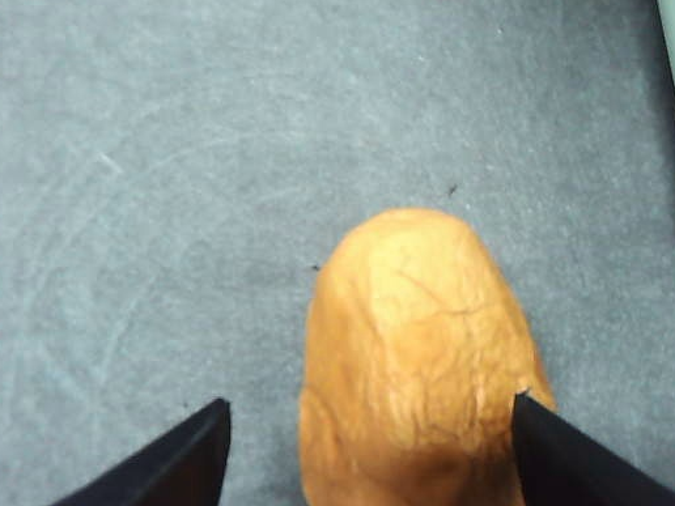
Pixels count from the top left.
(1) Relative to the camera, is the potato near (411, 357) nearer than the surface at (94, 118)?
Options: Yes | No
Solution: Yes
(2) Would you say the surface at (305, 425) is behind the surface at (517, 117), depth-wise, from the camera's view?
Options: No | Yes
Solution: No
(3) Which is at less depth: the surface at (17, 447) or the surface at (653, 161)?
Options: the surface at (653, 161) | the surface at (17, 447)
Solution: the surface at (17, 447)
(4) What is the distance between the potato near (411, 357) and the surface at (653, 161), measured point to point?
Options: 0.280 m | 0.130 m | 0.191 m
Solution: 0.130 m
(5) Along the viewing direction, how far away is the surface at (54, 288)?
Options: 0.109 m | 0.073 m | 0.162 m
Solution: 0.162 m
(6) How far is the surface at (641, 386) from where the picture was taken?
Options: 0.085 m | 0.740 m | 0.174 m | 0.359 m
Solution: 0.174 m
